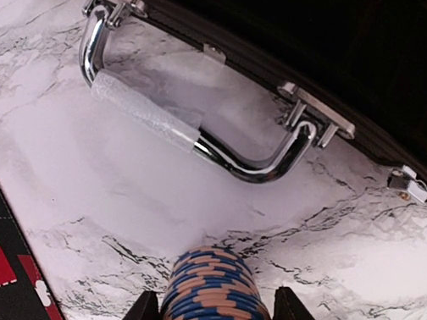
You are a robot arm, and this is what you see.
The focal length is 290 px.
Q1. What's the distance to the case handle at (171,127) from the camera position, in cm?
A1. about 11.3 cm

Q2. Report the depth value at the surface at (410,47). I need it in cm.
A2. about 11.1 cm

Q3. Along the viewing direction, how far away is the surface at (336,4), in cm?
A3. about 12.1 cm

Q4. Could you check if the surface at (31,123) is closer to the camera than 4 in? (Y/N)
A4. N

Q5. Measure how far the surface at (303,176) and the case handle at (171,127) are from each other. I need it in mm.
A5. about 63 mm

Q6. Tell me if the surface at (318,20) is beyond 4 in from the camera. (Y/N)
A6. Y

